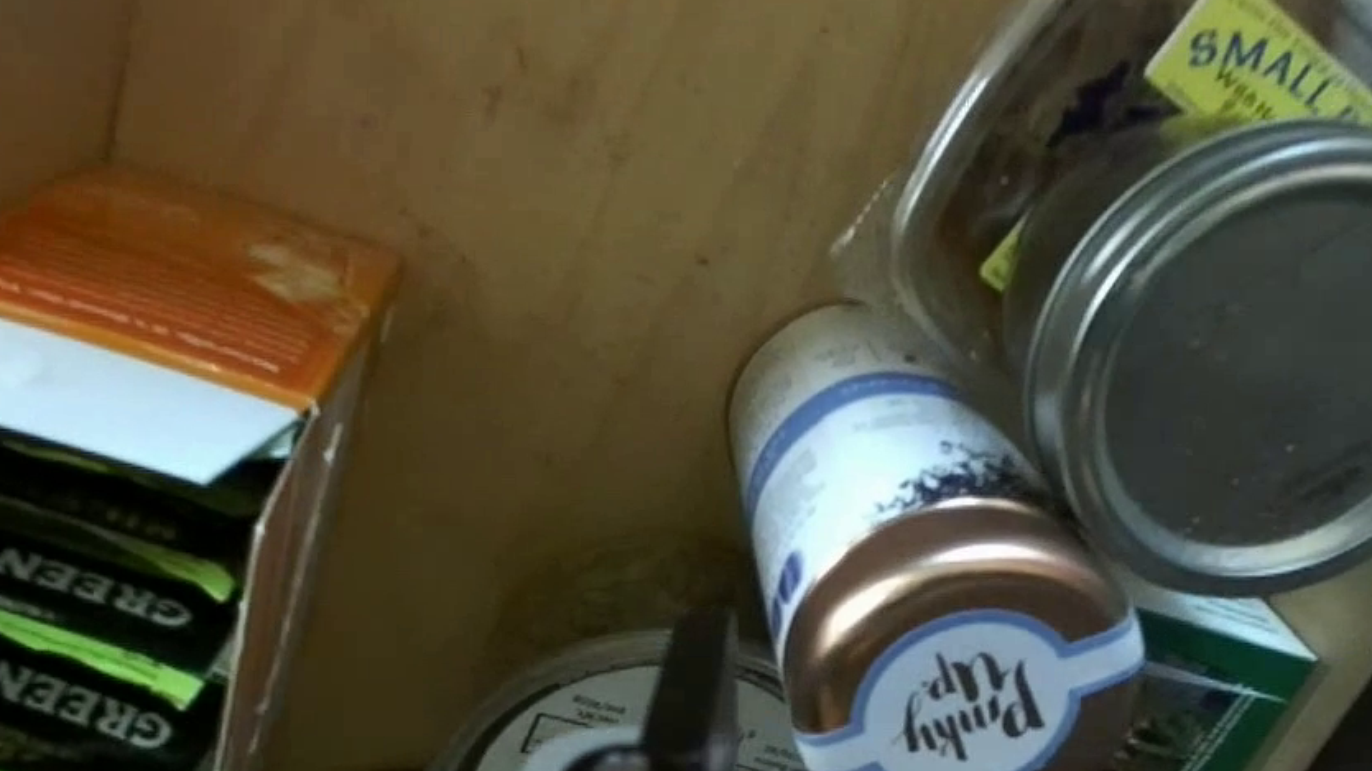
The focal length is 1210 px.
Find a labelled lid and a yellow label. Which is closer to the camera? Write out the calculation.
Labelled lid: at (959, 650), depth ≈ 21.3 cm
Yellow label: at (1246, 71), depth ≈ 24.9 cm
Depths: 21.3 < 24.9
Closer to the camera: labelled lid
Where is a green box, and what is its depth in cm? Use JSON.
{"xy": [1231, 663], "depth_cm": 29.4}
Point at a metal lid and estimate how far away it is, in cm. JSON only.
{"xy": [1282, 293], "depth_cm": 20.7}
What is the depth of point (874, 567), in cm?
21.4
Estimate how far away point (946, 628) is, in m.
0.211
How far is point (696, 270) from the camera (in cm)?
31.3
